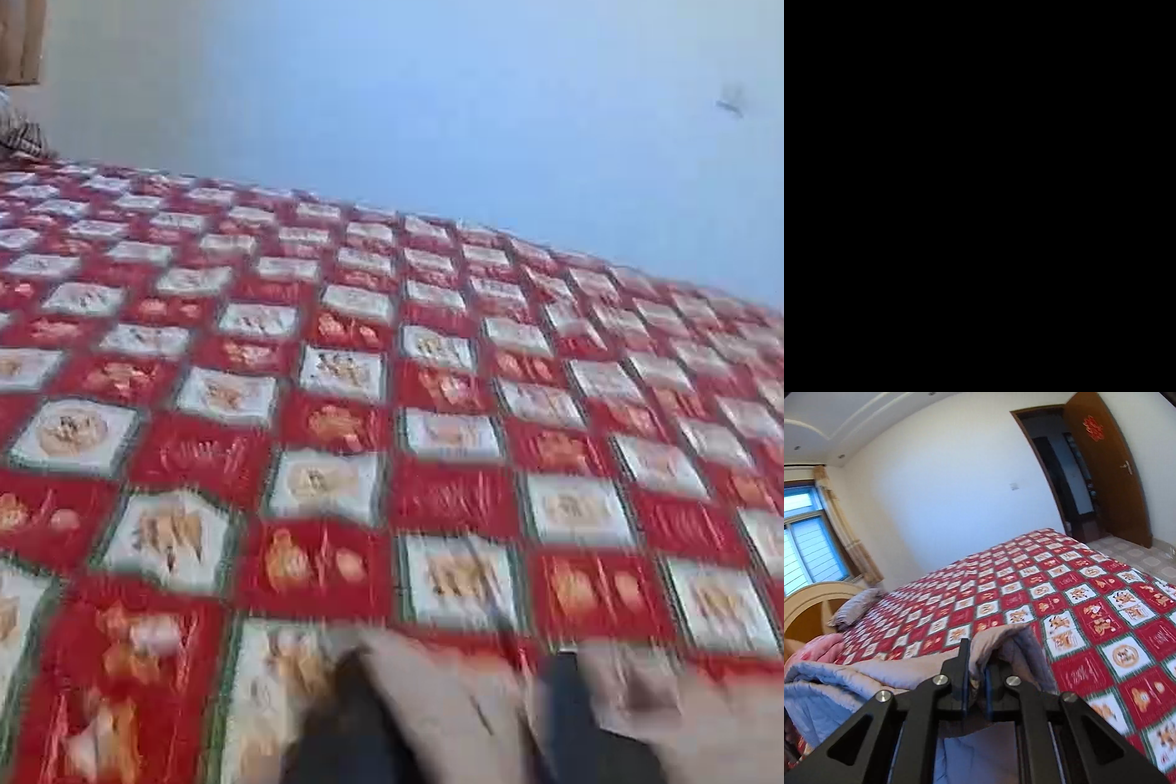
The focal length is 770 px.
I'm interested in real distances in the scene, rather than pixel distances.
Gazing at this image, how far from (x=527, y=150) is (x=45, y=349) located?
5.854 ft

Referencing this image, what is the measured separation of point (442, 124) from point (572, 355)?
4.692 feet

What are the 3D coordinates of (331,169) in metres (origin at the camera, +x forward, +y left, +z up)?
(2.147, 0.180, 0.645)

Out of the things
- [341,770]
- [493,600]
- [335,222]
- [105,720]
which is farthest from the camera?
[335,222]

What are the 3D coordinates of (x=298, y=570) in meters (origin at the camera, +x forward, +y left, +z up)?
(0.442, 0.056, -0.104)

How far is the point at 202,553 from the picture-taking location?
1.424ft

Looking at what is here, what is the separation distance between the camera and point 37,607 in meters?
0.358

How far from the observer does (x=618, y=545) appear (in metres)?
0.518

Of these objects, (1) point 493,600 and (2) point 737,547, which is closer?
(1) point 493,600

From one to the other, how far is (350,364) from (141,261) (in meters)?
0.344

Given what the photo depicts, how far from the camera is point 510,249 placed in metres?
1.338

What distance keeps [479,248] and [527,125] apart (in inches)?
39.44

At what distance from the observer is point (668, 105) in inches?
81.40

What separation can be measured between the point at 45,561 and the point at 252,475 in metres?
0.163

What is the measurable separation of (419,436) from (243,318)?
0.257 m

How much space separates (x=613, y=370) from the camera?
2.812 feet

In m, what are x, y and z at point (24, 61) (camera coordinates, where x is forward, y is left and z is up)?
(1.625, 0.918, 0.836)

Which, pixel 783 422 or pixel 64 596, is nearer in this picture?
pixel 64 596

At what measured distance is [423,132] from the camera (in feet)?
6.926

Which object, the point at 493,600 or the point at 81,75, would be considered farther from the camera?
the point at 81,75

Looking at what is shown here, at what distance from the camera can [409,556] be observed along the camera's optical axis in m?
0.476

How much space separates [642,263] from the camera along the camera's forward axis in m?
2.257

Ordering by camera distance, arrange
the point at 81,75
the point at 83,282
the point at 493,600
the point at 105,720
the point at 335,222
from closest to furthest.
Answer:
the point at 105,720
the point at 493,600
the point at 83,282
the point at 335,222
the point at 81,75
